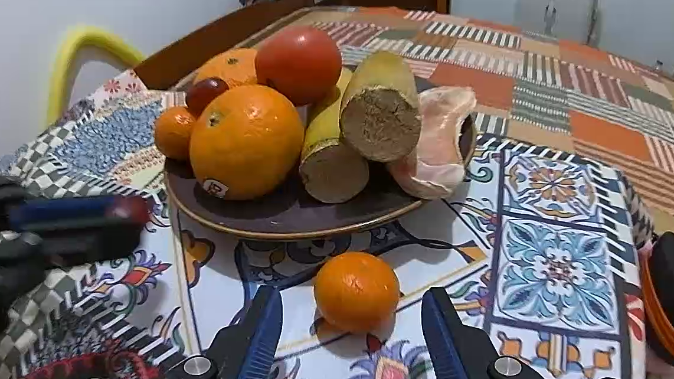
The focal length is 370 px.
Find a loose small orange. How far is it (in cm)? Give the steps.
Position in the image: (356, 291)
Edge pixels: (313, 278), (397, 308)
Size in the image = √((397 − 313)² + (308 − 278)²) = 89 px
Actual size ≈ 3.4 cm
Depth = focal length × actual size / size in the image = 370 × 3.4 / 89 = 14.1 cm
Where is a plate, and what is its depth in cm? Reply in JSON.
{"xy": [295, 219], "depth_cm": 17.8}
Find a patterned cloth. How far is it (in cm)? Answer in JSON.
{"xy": [554, 242], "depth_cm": 17.3}
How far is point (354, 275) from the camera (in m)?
0.14
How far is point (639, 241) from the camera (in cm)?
25.5
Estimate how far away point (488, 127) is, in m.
0.59
